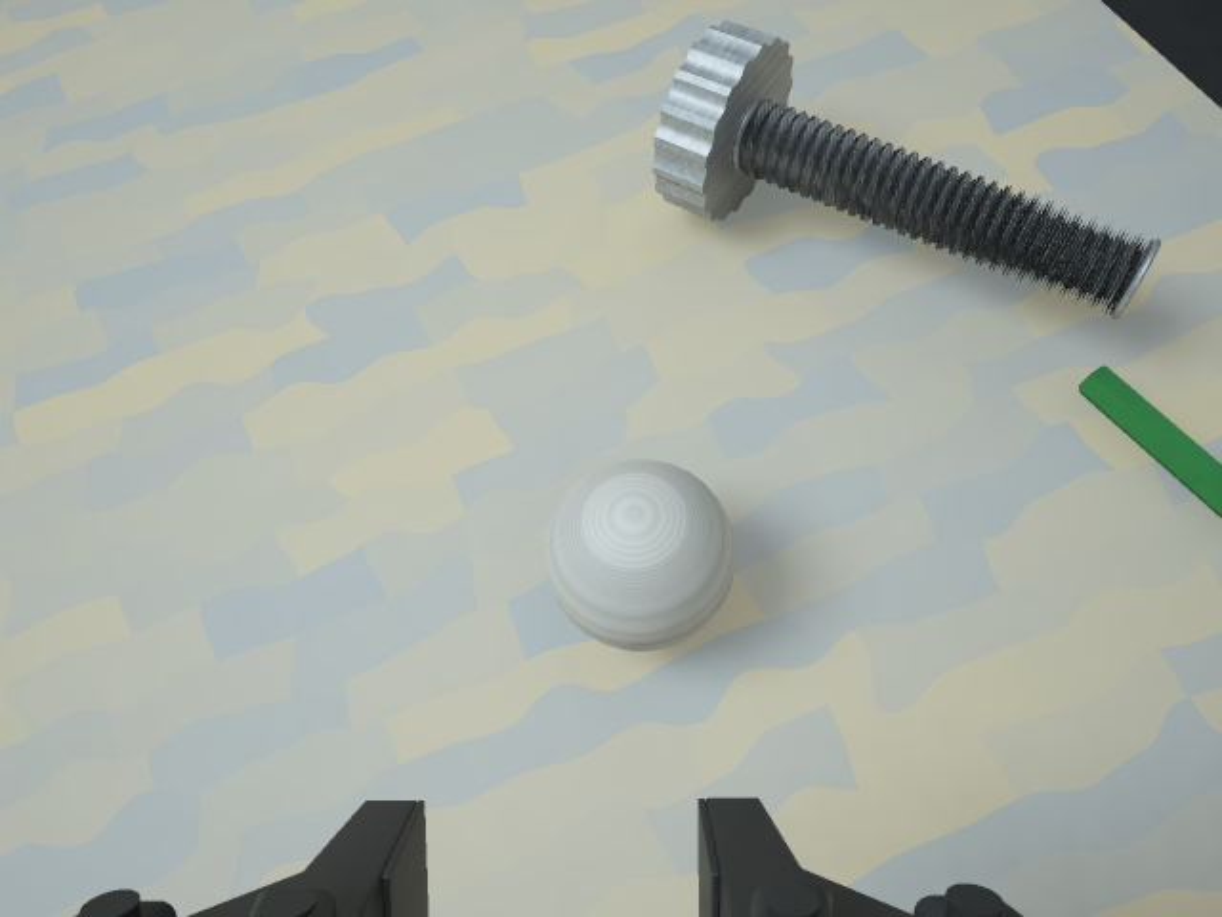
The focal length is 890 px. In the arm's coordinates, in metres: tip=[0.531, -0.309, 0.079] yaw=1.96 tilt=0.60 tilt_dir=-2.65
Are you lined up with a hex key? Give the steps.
Hex key: at (1156, 436)
Going straight down, the gripper lands at: (623, 895)
Error right in the image ~ 0.123 m
Error up in the image ~ 0.091 m
Image right, in the arm's axes = (cos(yaw), sin(yaw)) = (cos(1.96), sin(1.96)) = (-0.379, 0.925)
Image up, in the arm's axes = (-sin(yaw), cos(yaw)) = (-0.925, -0.379)
Move = error right * image right + error up * image up = 0.123 * (-0.379, 0.925) + 0.091 * (-0.925, -0.379) = (-0.131, 0.079) m
Target = tip + move = (0.531, -0.309) + (-0.131, 0.079) = (0.400, -0.230) m
Distance to move = sqrt((-0.131)**2 + 0.079**2) = 0.153 m
Lined up (within 0.02 m)? 0.153 >= 0.02, so no
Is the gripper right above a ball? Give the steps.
Ball: at (640, 554)
Going straight down, the gripper lands at: (623, 895)
Error right in the image ~ 0.007 m
Error up in the image ~ 0.056 m
Image right, in the arm's axes = (cos(yaw), sin(yaw)) = (cos(1.96), sin(1.96)) = (-0.379, 0.925)
Image up, in the arm's axes = (-sin(yaw), cos(yaw)) = (-0.925, -0.379)
Move = error right * image right + error up * image up = 0.007 * (-0.379, 0.925) + 0.056 * (-0.925, -0.379) = (-0.054, -0.015) m
Target = tip + move = (0.531, -0.309) + (-0.054, -0.015) = (0.477, -0.324) m
Distance to move = sqrt((-0.054)**2 + (-0.015)**2) = 0.056 m
Lined up (within 0.02 m)? 0.056 >= 0.02, so no
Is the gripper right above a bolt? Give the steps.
Bolt: at (860, 174)
Going straight down, the gripper lands at: (623, 895)
Error right in the image ~ 0.063 m
Error up in the image ~ 0.156 m
Image right, in the arm's axes = (cos(yaw), sin(yaw)) = (cos(1.96), sin(1.96)) = (-0.379, 0.925)
Image up, in the arm's axes = (-sin(yaw), cos(yaw)) = (-0.925, -0.379)
Move = error right * image right + error up * image up = 0.063 * (-0.379, 0.925) + 0.156 * (-0.925, -0.379) = (-0.168, -0.001) m
Target = tip + move = (0.531, -0.309) + (-0.168, -0.001) = (0.363, -0.310) m
Distance to move = sqrt((-0.168)**2 + (-0.001)**2) = 0.168 m
Lined up (within 0.02 m)? 0.168 >= 0.02, so no
